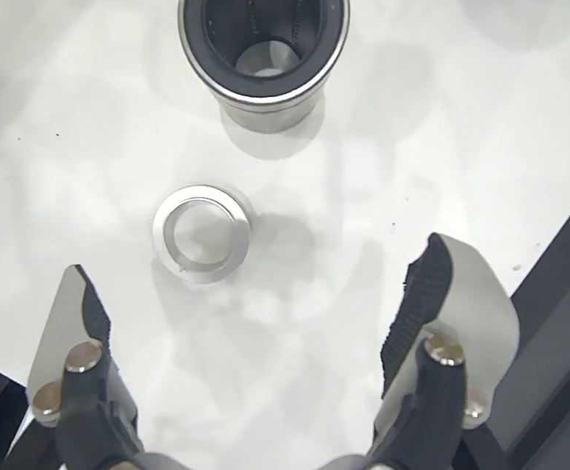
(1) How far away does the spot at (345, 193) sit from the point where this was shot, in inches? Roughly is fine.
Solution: 7 in.
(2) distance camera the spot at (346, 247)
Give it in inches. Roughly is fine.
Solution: 7 in.
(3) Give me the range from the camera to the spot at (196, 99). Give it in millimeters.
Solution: 173 mm.
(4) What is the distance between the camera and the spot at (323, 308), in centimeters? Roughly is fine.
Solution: 19 cm.
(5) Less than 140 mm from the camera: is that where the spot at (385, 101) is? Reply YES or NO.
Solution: NO.
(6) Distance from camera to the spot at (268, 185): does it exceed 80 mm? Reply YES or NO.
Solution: YES.
